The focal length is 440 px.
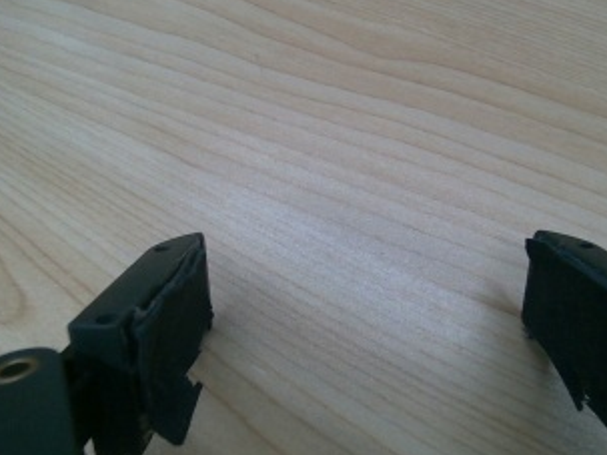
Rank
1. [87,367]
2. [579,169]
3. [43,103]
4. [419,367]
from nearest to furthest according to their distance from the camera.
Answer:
[87,367], [419,367], [579,169], [43,103]

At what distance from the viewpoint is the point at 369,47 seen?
5.89 inches

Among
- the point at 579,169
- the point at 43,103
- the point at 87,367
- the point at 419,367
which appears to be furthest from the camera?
the point at 43,103

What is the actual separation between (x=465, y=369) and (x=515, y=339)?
15mm

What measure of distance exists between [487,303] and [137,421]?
0.264 ft

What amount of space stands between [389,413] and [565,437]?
0.04m

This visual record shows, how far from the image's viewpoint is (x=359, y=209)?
0.12 metres

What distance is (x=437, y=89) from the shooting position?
0.14m

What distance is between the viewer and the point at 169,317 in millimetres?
71

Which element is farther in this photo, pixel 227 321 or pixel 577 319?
pixel 227 321

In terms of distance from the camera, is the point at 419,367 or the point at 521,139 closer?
the point at 419,367

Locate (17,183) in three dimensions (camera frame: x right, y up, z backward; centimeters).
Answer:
(-8.0, 1.2, -12.7)

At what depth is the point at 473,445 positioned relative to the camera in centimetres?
8.9

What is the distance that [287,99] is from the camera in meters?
0.14

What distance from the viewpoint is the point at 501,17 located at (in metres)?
0.15

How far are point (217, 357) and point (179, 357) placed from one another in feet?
0.09

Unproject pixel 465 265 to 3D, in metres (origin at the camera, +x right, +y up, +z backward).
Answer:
(0.042, -0.010, -0.109)

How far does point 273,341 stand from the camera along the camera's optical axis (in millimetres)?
102

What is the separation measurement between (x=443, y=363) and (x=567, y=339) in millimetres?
30

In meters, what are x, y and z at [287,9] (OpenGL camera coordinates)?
(-0.006, 0.081, -0.162)

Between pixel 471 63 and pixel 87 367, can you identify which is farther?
pixel 471 63

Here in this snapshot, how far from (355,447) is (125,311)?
5.7 centimetres

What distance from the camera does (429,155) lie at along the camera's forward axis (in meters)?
0.13
